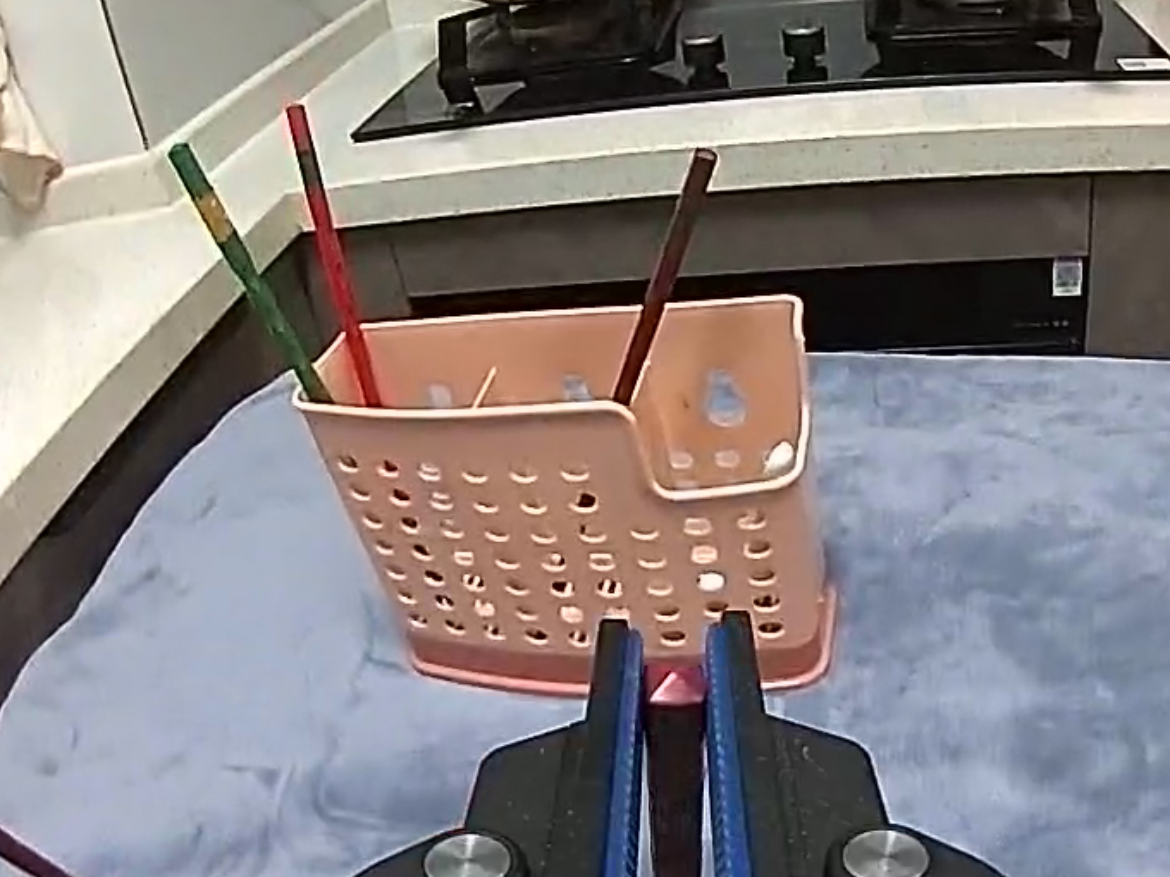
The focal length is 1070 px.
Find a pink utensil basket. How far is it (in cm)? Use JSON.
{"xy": [522, 511], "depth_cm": 37.7}
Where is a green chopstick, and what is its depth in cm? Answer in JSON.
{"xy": [236, 255], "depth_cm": 36.3}
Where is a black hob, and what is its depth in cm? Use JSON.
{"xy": [1029, 23], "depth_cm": 93.4}
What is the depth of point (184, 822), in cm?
38.7
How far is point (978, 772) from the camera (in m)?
0.353
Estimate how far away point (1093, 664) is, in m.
0.382
